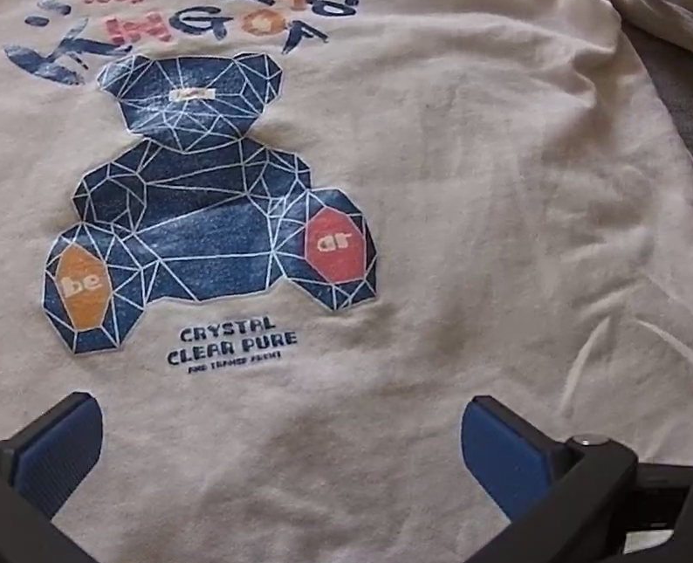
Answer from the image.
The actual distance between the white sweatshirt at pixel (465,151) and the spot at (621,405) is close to 10.5 centimetres.
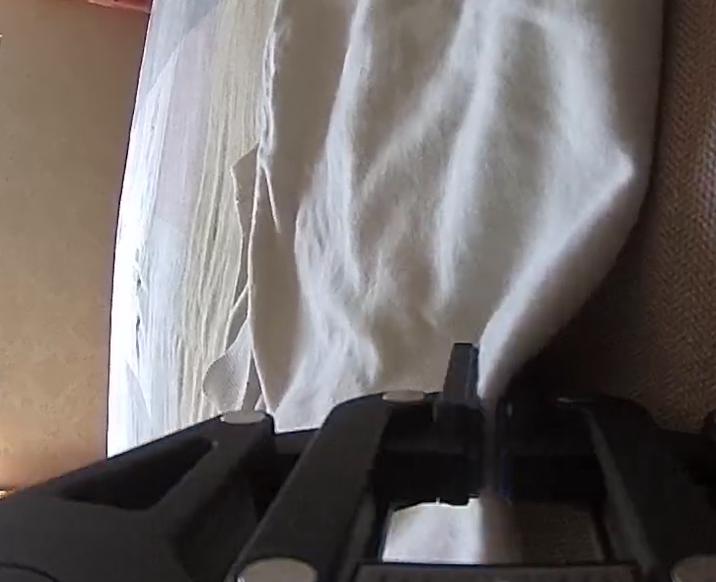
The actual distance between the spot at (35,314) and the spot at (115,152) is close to 59.5 centimetres.
